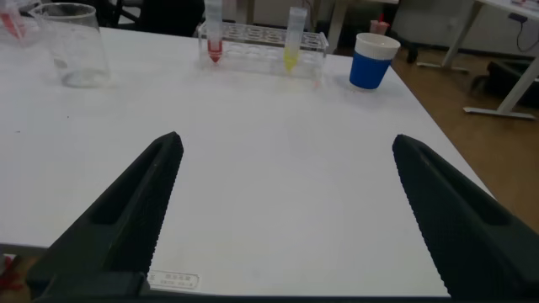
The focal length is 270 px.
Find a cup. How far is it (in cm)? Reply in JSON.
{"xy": [376, 46], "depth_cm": 46.6}
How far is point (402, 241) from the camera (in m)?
0.27
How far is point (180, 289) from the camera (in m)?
0.21
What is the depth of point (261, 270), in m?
0.23
